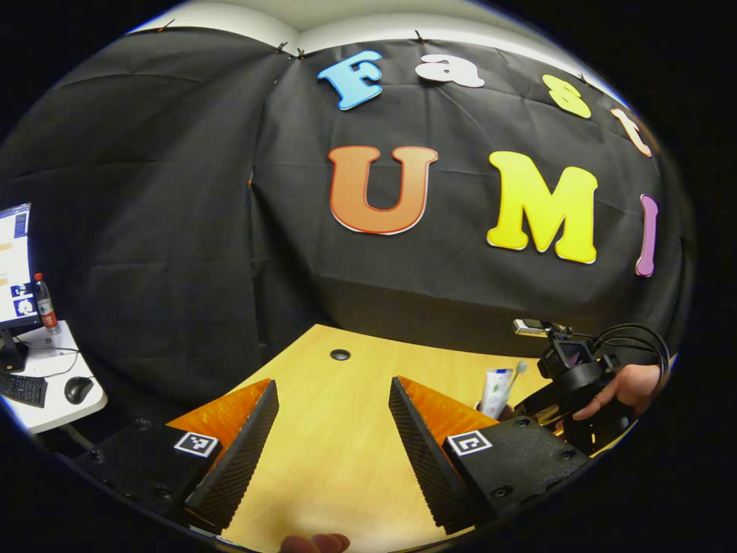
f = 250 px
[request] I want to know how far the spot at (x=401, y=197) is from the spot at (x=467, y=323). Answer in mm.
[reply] roughly 398mm
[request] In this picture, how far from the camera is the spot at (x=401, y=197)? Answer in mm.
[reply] roughly 595mm
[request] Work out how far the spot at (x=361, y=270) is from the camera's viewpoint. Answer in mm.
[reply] roughly 625mm
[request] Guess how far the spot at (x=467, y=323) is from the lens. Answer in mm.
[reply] roughly 565mm
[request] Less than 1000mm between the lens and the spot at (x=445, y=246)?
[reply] yep
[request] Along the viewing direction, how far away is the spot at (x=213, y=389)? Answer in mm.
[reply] roughly 584mm
